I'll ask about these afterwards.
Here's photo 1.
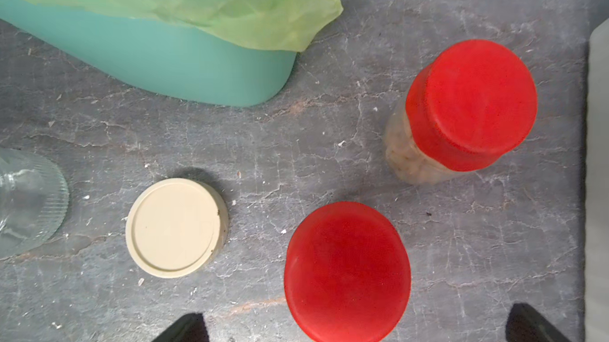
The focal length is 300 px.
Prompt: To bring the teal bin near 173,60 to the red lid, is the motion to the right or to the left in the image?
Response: right

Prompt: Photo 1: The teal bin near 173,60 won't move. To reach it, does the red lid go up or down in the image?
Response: up

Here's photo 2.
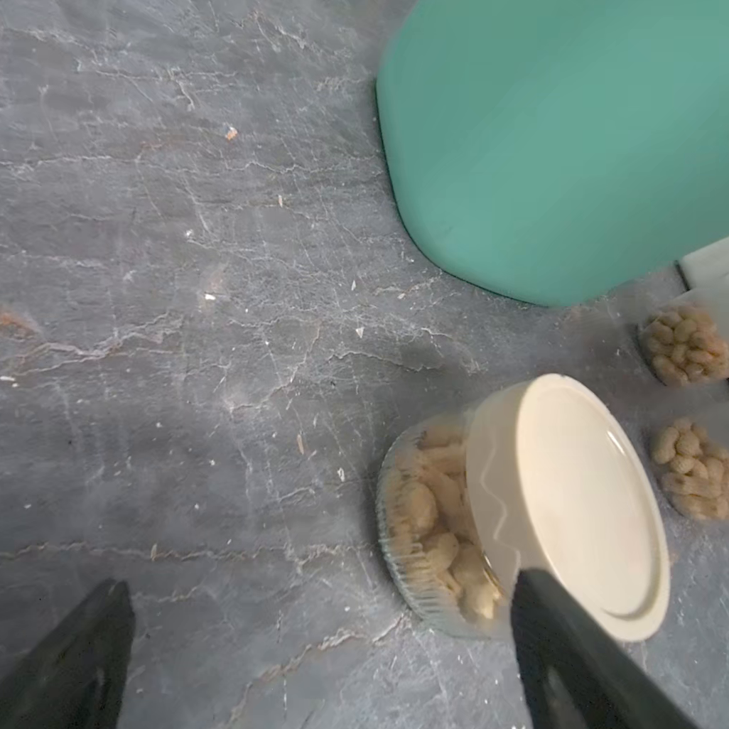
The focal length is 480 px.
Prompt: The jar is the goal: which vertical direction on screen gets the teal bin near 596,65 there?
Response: down

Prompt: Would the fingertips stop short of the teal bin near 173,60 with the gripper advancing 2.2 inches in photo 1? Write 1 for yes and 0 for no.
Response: 1

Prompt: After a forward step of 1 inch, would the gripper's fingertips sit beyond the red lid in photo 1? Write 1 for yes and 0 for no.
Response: 0

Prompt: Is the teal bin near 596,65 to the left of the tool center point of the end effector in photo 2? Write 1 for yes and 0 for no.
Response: 0

